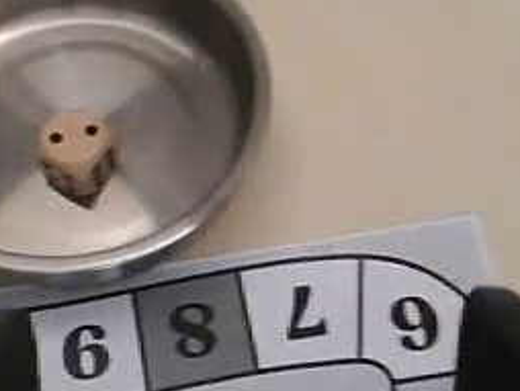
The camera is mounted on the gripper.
In photo terms, if a rope tied to the die at (78, 142) is pulled leftwards, does the die at (78, 142) move away from the centre or toward the centre?
away from the centre
Poking the bowl at (111, 29) so it moves toward the image's vertical centre line: right or left side?
left
Which should you avoid if you want the smaller object, the die at (78, 142) or the bowl at (111, 29)?
the bowl
